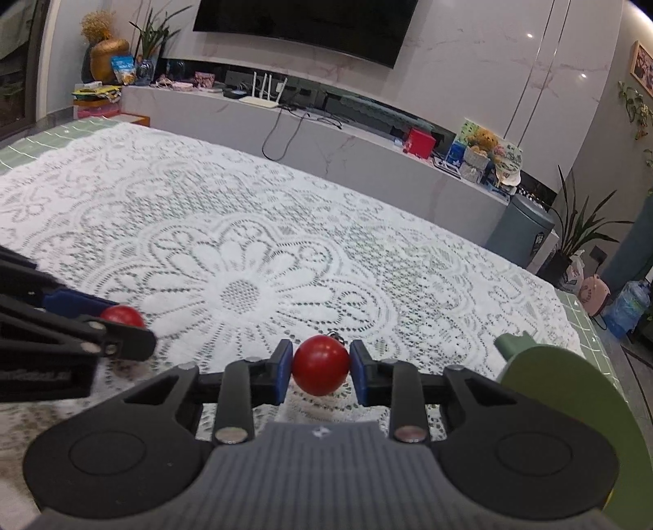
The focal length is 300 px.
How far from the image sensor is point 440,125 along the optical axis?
1440mm

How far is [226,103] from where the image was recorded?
1379 millimetres

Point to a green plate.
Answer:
[571, 407]

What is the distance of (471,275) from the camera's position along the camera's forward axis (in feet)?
1.202

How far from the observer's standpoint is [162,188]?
321 millimetres

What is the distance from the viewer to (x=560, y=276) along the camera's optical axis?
4.715 feet

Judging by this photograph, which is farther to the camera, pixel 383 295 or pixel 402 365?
pixel 383 295

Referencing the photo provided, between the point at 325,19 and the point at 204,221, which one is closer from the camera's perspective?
the point at 204,221

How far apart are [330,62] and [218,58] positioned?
716 millimetres

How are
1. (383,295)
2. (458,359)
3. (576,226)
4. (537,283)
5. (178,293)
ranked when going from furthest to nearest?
(576,226) → (537,283) → (383,295) → (458,359) → (178,293)

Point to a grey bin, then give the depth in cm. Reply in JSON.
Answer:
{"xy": [522, 232], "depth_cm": 115.6}

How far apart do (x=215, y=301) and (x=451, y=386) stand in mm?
181

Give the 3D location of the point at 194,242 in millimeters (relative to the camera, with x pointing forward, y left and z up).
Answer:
(264, 116, 29)

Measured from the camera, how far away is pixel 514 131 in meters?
1.319

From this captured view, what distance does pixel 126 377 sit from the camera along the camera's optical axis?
148 millimetres

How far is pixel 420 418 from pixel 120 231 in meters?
0.289

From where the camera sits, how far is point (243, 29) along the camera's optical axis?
126.1 centimetres

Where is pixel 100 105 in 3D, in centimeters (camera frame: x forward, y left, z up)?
(134.6, 141.5, 108.4)

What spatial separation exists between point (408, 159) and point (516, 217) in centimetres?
57.9
